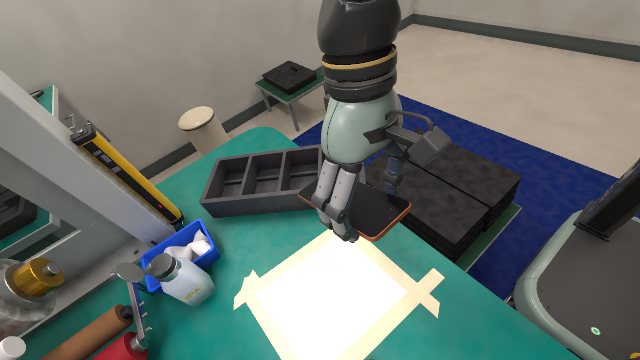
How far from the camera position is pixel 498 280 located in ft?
3.590

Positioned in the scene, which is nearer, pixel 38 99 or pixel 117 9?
pixel 38 99

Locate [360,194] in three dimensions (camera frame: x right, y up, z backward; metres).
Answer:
(0.054, -0.019, -0.346)

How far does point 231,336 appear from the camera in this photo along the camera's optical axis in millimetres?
422

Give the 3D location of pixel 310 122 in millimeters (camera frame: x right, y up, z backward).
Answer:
(-77, 465, -2091)

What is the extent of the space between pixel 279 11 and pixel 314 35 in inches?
15.37

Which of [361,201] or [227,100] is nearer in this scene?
[361,201]

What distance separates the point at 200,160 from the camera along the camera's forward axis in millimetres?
747

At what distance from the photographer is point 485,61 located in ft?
7.141

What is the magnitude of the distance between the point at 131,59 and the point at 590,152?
106.60 inches

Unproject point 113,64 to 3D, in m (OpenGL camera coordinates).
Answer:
(-1.236, 0.691, -1.546)

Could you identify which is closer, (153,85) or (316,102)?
(153,85)

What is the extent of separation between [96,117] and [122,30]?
55.5cm

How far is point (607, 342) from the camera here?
712mm

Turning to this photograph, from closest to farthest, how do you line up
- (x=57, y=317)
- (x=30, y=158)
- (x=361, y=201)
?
(x=361, y=201) < (x=30, y=158) < (x=57, y=317)

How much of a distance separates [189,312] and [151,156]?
1.855 meters

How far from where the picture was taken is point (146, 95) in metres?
1.728

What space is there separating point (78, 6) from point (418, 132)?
6.053ft

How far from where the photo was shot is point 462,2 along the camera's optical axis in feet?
8.028

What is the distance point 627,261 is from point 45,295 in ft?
4.818

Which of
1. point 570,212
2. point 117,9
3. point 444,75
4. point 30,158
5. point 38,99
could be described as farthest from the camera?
point 444,75

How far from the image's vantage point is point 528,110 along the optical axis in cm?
171.0

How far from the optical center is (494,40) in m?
2.369
